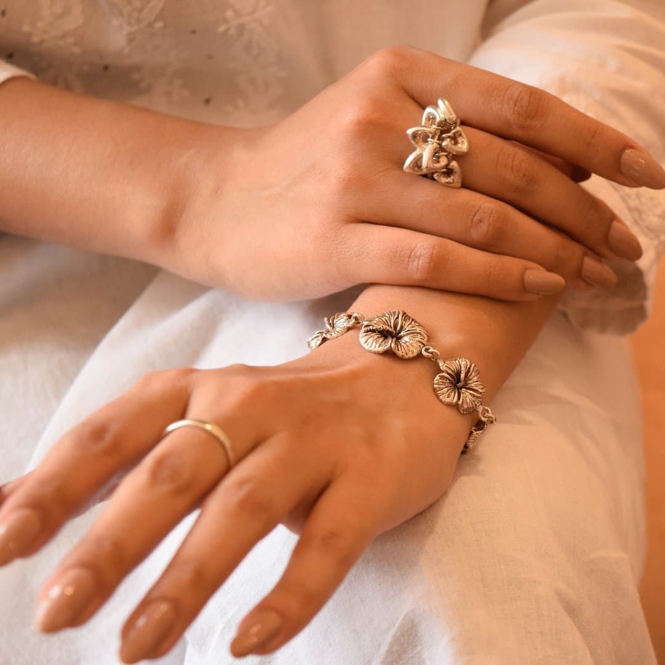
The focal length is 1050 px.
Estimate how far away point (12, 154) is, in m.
0.416
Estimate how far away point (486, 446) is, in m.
0.359
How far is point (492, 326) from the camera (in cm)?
37.6
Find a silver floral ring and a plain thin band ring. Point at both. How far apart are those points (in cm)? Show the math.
Silver floral ring: pixel (438, 146), depth: about 36.6 cm
Plain thin band ring: pixel (209, 430), depth: about 29.3 cm
Gap in the image plane: about 11.6 cm
Depth gap = 36.6 - 29.3 = 7.3 cm
Straight-line distance = sqrt(gap in the image plane^2 + depth gap^2) = sqrt(11.6^2 + 7.3^2) = 13.7 cm
